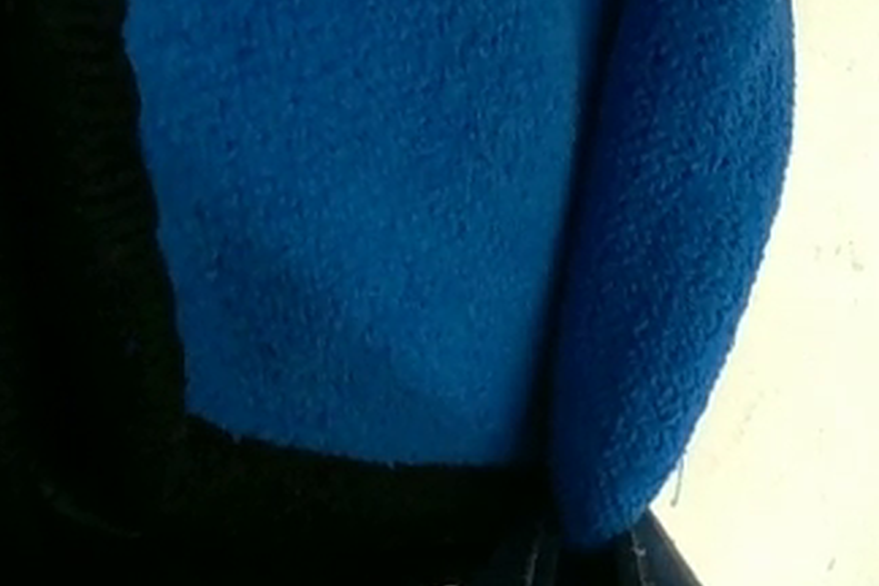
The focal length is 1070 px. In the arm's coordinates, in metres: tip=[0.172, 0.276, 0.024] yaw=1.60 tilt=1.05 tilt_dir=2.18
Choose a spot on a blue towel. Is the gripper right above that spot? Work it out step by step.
Blue towel: pixel (457, 33)
Going straight down, the gripper lands at: (483, 496)
Error right in the picture ≈ -0.014 m
Error up in the picture ≈ 0.066 m
Picture right, in the arm's axes = (cos(yaw), sin(yaw)) = (cos(1.60), sin(1.60)) = (-0.029, 1.000)
Picture up, in the arm's axes = (-sin(yaw), cos(yaw)) = (-1.000, -0.029)
Move = error right × picture right + error up × picture up = -0.014 × (-0.029, 1.000) + 0.066 × (-1.000, -0.029) = (-0.066, -0.016) m
Target = tip + move = (0.172, 0.276) + (-0.066, -0.016) = (0.106, 0.260) m
Length of the move = √((-0.066)² + (-0.016)²) = 0.068 m
Lined up (within 0.02 m)? 0.068 ≥ 0.02, so no
